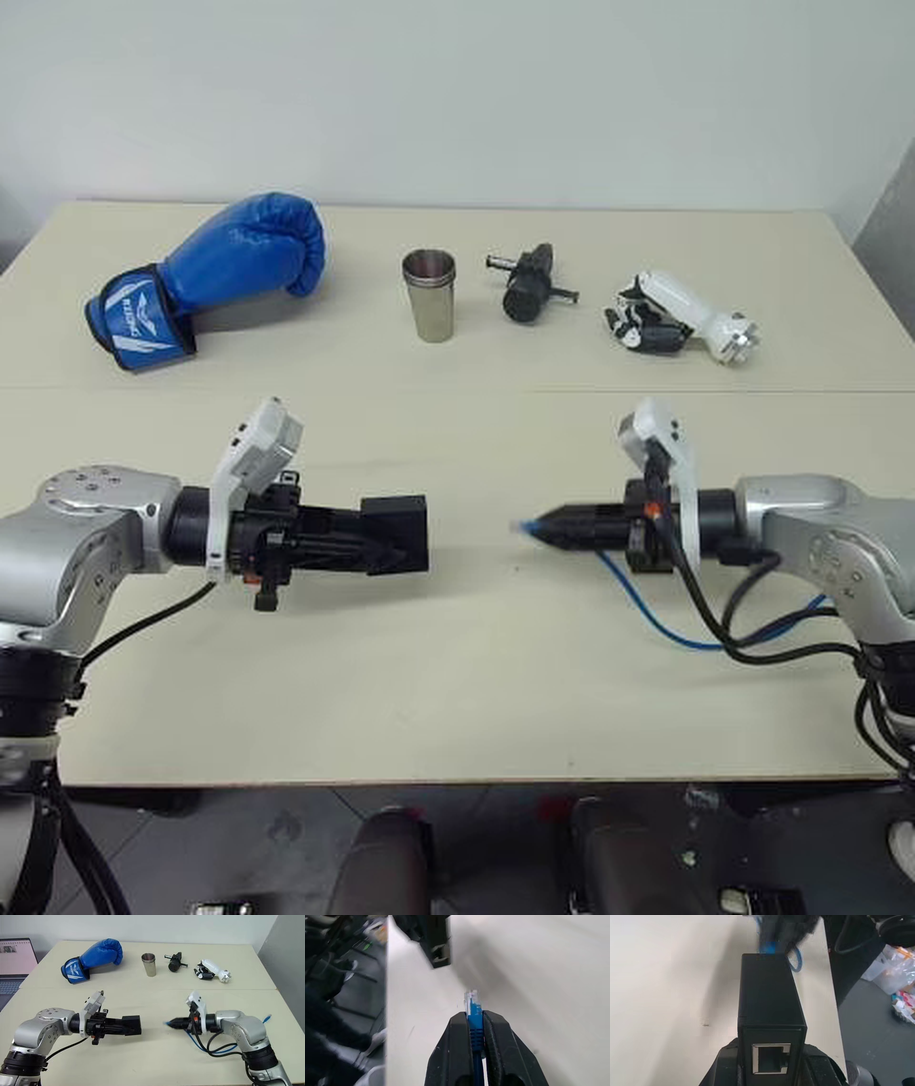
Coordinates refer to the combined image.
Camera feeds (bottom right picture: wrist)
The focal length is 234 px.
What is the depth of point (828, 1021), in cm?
29.5
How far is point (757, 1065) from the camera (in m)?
0.08
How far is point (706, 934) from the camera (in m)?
0.33
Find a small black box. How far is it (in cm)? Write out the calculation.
Position in the image: (770, 1033)
Opposite edges: (738, 1039), (805, 1039)
Size in the image = 805 − 738 = 67 px
Physical size ≈ 2.1 cm
Depth = focal length × physical size / size in the image = 234 × 2.1 / 67 = 7.3 cm
